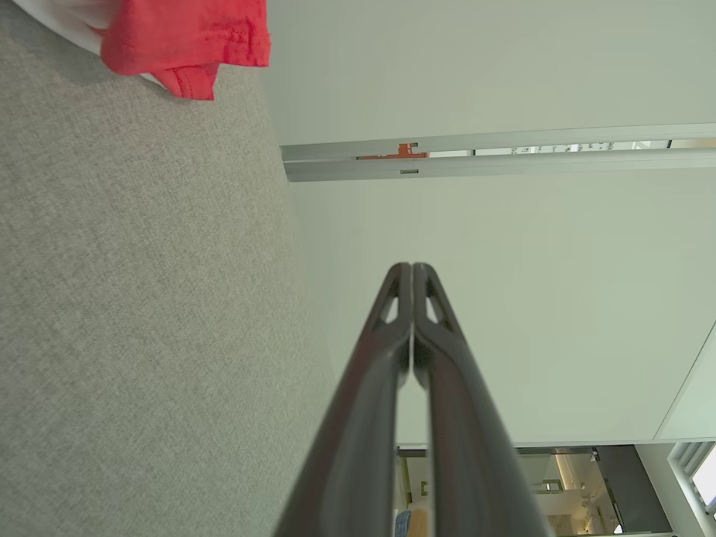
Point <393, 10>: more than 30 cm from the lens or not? Yep.
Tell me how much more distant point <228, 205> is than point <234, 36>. 7.9 cm.
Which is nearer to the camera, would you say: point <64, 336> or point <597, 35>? Point <64, 336>.
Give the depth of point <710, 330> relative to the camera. 81.2 cm.
